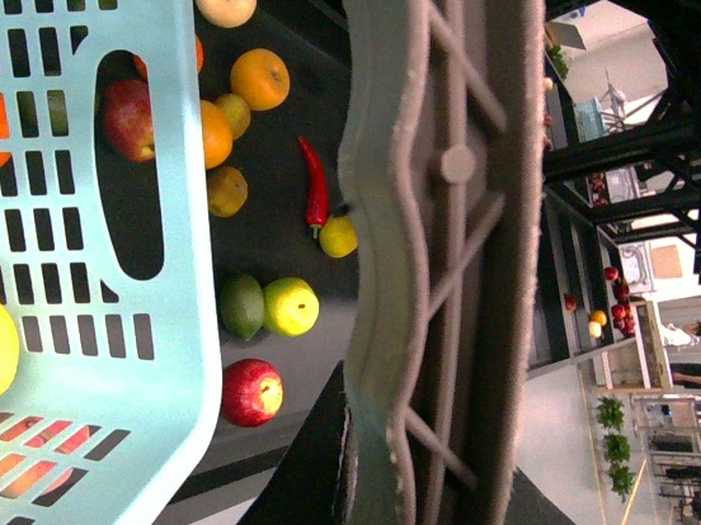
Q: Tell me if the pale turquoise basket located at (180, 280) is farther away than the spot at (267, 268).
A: no
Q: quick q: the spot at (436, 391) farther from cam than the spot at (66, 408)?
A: no
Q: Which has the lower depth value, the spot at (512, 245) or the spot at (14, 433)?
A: the spot at (512, 245)
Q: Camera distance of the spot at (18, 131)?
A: 224 millimetres
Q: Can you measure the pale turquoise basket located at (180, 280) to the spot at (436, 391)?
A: 178 millimetres
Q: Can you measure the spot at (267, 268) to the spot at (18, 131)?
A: 457 millimetres
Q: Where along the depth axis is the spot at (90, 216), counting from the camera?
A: 241 millimetres
